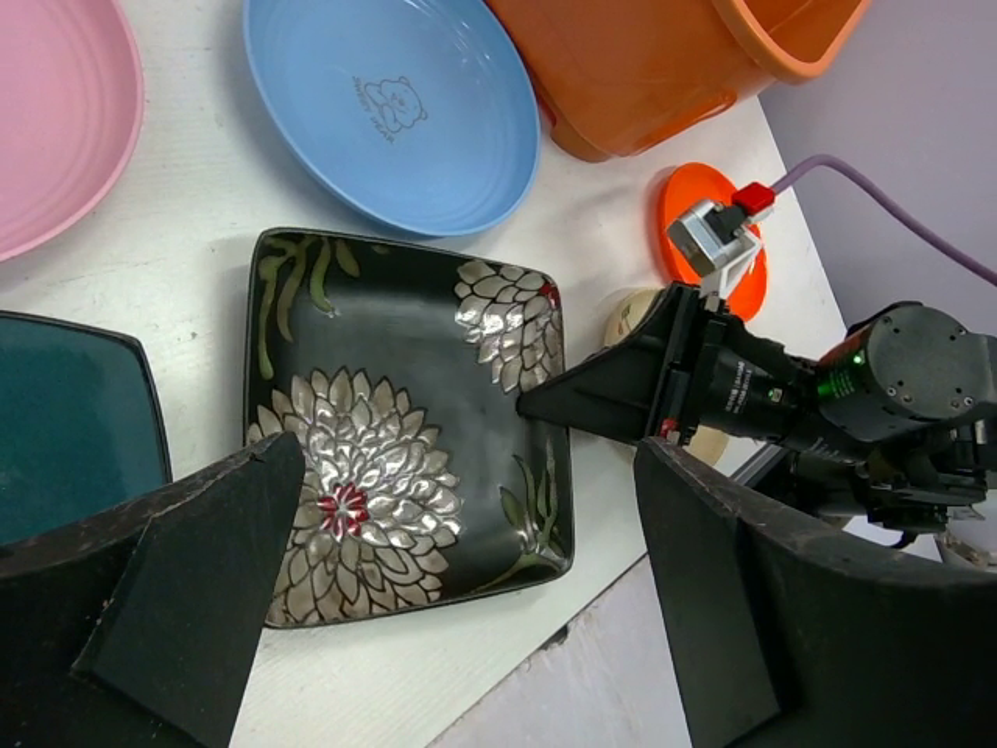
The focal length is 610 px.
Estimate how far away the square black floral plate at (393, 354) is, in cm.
32.8
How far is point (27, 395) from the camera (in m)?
0.236
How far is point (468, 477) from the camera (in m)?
0.357
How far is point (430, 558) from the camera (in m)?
0.330
